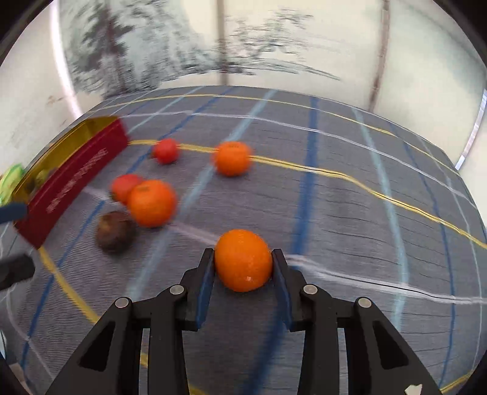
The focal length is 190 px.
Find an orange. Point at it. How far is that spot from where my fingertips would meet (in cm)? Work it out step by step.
Where the fingertips would meet: pixel (243, 257), depth ≈ 12.9 cm
Orange: pixel (242, 255), depth ≈ 9.9 cm
Forward = object depth − fingertip depth = 9.9 − 12.9 = -3.0 cm
Right of the fingertips ≈ -0.1 cm
Down from the fingertips ≈ -1.0 cm
Distance = √(forward² + right² + down²) = √((-3.0)² + (-0.1)² + (-1.0)²) = 3.2 cm
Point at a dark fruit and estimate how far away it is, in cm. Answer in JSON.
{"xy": [115, 229], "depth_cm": 12.4}
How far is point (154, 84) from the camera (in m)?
0.59
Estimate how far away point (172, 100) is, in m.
0.38
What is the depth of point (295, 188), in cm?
17.9
